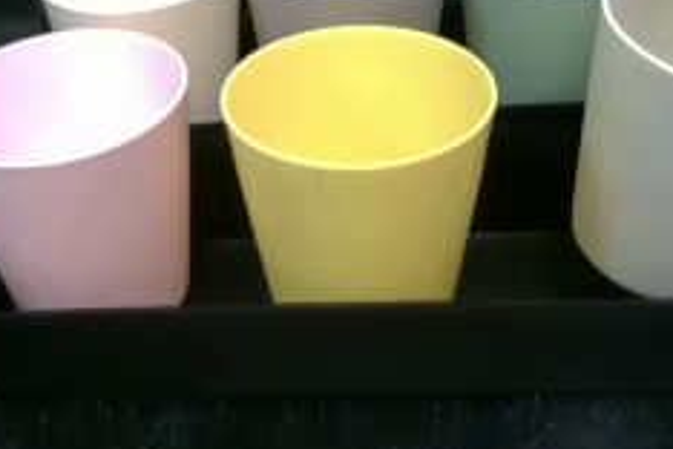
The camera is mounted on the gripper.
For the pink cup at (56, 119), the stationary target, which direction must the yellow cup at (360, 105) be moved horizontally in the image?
left
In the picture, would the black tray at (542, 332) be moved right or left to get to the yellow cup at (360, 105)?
left
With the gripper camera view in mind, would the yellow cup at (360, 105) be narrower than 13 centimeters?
yep
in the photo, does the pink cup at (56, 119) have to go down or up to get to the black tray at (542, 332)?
down
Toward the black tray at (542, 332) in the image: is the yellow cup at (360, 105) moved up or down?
down
